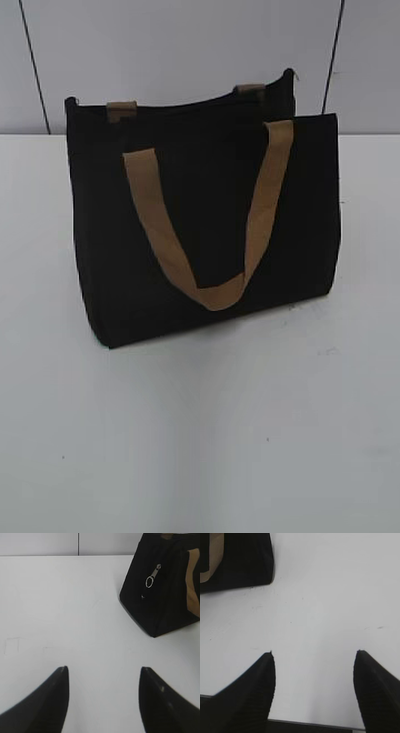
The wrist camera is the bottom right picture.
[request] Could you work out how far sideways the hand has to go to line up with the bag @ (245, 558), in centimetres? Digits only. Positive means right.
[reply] -13.0
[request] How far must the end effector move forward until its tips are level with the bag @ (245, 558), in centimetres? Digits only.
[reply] 32.6
